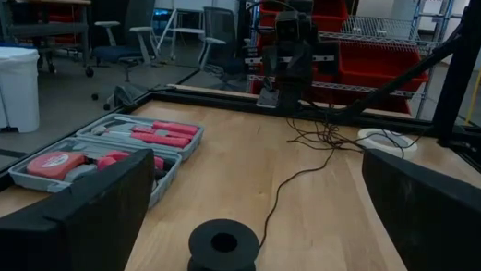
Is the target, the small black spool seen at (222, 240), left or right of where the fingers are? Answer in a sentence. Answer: Pretty sure it's left.
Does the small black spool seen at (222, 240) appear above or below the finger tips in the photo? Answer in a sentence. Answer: The small black spool seen at (222, 240) appears below the finger tips in the photo.
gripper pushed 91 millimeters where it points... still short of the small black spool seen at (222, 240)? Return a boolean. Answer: true
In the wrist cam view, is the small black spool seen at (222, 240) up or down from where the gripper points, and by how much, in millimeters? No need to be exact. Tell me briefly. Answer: 175 millimeters down in the tool frame.
